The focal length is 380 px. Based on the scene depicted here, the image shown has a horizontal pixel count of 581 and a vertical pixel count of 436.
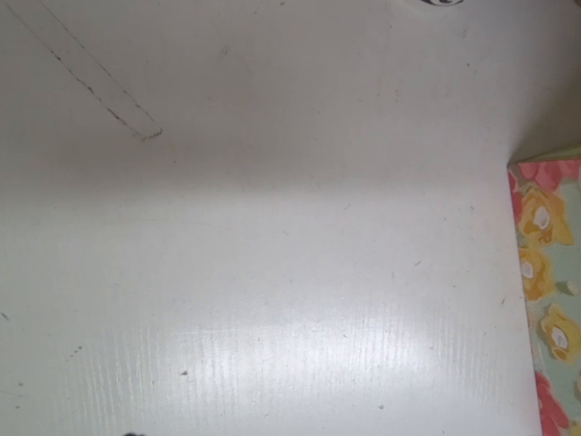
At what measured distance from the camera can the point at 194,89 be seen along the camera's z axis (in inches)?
7.89

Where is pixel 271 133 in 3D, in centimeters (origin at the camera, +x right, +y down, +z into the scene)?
(-0.9, -4.2, 20.7)

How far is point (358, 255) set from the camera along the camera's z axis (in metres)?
0.219

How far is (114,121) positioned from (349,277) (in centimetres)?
14.4

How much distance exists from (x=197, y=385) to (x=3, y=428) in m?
0.094

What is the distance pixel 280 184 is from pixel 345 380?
0.392 feet

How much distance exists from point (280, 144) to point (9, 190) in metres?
0.129

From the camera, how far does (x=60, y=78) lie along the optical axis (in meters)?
0.193

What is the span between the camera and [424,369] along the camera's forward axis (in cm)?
23.1

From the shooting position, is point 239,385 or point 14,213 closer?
point 14,213

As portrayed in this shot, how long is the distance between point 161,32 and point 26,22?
5.6 cm

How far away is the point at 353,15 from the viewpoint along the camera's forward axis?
208 millimetres

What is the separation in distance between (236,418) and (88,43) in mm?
196

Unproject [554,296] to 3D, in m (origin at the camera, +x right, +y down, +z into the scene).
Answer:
(0.161, 0.045, 0.208)

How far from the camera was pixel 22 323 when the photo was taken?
0.198 meters

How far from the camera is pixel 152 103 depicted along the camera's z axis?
0.651 ft

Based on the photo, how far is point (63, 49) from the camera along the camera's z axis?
0.630ft

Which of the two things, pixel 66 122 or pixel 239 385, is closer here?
pixel 66 122

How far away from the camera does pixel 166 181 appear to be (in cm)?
20.2

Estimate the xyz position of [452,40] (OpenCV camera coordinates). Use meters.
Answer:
(0.095, -0.096, 0.217)

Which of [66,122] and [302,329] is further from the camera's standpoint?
[302,329]
